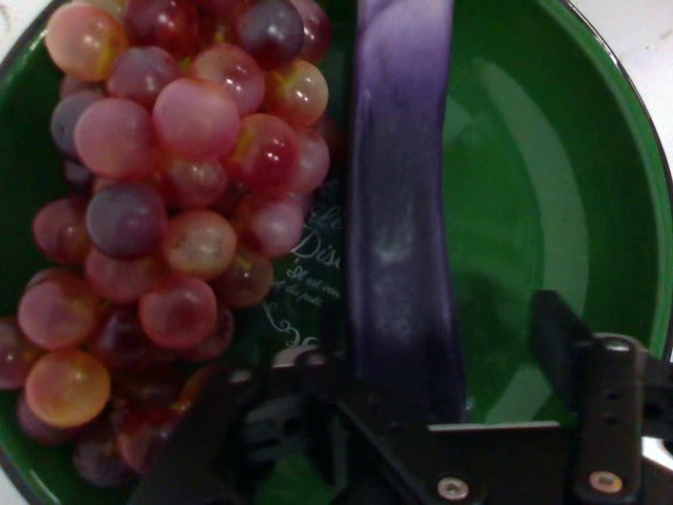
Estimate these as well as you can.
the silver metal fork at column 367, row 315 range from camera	can't see any silver metal fork
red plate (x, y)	not visible
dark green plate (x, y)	column 547, row 189
